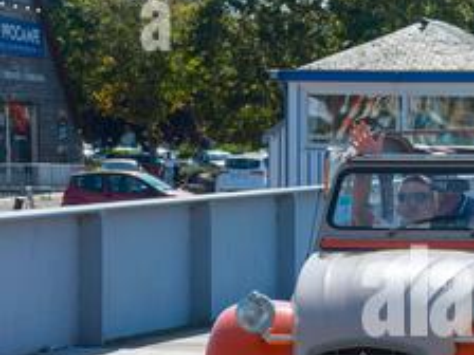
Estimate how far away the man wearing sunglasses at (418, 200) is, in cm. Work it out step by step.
Opposite edges: (417, 174), (417, 225)
Actual size ~ 27.6 cm
Apparent size = 225 - 174 = 51 px
Focal length ~ 1820 px
Depth = focal length * actual size / apparent size = 1820 * 27.6 / 51 = 984.9 cm
